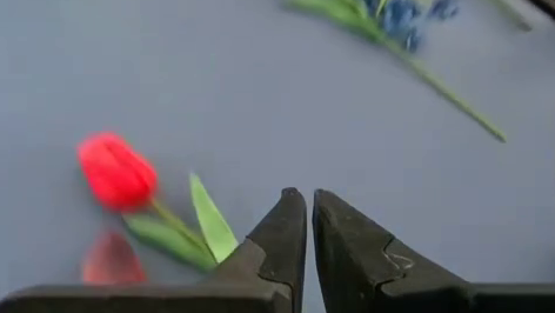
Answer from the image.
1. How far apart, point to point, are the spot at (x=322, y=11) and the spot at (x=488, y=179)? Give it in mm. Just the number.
232
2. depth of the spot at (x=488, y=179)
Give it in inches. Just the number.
15
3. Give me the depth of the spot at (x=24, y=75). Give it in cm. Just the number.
24
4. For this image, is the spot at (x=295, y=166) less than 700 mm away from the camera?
Yes
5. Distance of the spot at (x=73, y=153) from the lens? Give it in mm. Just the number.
234
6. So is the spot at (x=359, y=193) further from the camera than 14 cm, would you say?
Yes
